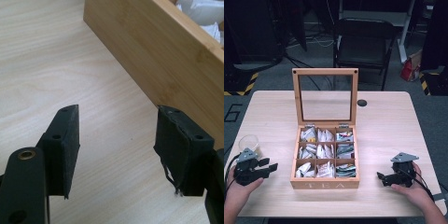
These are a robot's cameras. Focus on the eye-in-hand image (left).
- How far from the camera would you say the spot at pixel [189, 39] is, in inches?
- approximately 5.4 inches
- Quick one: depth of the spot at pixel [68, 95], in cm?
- approximately 18.0 centimetres
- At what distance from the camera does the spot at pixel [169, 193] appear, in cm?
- approximately 15.1 centimetres
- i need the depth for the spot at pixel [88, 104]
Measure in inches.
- approximately 7.0 inches
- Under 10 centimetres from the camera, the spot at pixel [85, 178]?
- nope
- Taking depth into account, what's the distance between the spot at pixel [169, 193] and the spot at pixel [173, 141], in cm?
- approximately 8.2 centimetres
